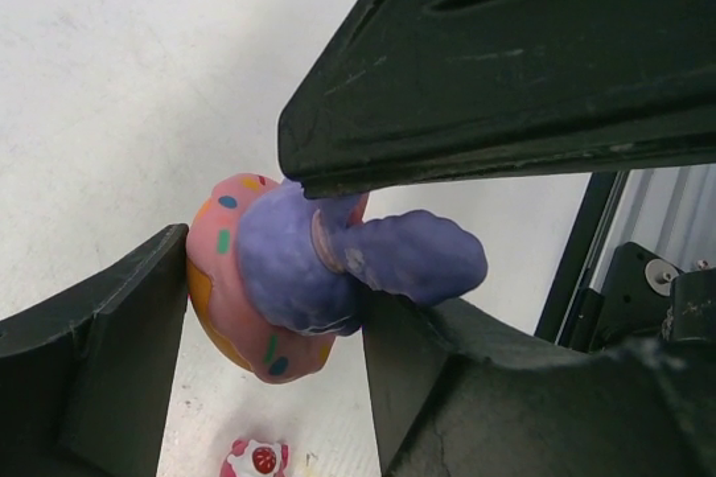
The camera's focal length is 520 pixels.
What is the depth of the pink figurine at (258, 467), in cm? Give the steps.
True size ≈ 3.4 cm
Opposite edges: (222, 466), (284, 468)
Size in pixels = sqrt((284 - 222)^2 + (468 - 466)^2) = 62 px
Depth = focal length * true size / size in pixels = 520 * 3.4 / 62 = 28.5 cm
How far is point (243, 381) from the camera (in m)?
0.34
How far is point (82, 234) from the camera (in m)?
0.37
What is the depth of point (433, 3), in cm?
7.4
